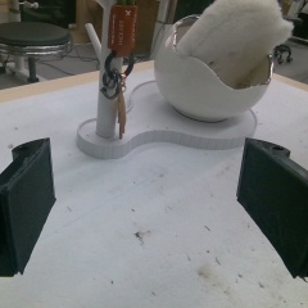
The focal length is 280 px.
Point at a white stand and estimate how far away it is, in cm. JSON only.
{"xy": [158, 136], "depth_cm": 31.0}
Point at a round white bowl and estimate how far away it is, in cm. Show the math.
Pixel: (209, 90)
Opposite edges: (161, 48), (257, 101)
Apparent size = √((257 - 161)² + (101 - 48)²) = 110 px
Actual size ≈ 12.3 cm
Distance from the camera = focal length · actual size / apparent size = 280 · 12.3 / 110 = 31.3 cm
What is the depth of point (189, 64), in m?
0.285
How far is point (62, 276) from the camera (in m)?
0.174
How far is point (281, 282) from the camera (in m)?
0.188
